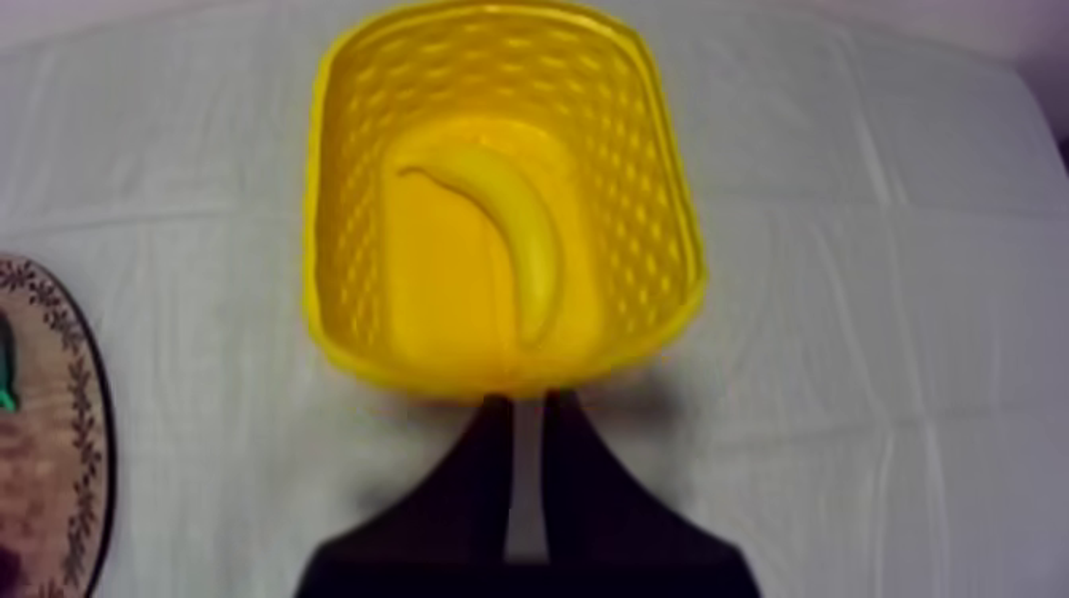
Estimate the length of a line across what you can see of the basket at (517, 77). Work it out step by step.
Real size: about 17.9 cm
Edge pixels: (306, 200), (689, 200)
Size in the image = 689 - 306 = 383 px
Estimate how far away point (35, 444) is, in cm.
29.6
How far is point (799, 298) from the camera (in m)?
0.397
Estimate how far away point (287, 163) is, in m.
0.379
